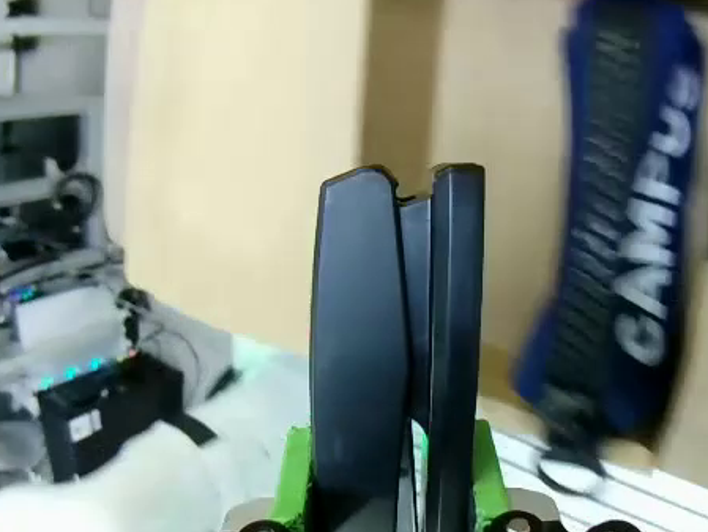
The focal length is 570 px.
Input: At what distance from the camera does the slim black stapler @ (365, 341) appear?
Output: 116 millimetres.
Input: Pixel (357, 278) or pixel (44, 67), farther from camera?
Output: Pixel (44, 67).
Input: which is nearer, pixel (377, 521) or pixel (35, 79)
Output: Pixel (377, 521).
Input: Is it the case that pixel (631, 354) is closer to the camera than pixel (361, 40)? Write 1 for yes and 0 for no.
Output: 1
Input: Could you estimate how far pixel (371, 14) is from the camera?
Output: 278 millimetres.
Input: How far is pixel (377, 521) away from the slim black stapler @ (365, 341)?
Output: 44 millimetres.
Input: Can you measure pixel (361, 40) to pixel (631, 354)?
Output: 199 millimetres.
